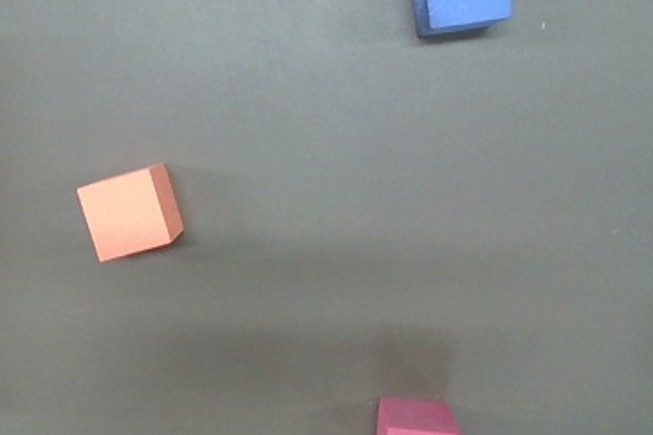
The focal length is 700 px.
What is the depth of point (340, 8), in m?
0.562
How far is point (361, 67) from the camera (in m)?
0.568
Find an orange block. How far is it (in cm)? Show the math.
Position in the image: (130, 208)
Opposite edges: (120, 175), (142, 249)
Apparent size = sqrt((142 - 120)**2 + (249 - 175)**2) = 77 px
True size ~ 6.0 cm
Distance = focal length * true size / apparent size = 700 * 6.0 / 77 = 54.5 cm
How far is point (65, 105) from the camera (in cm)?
58.8
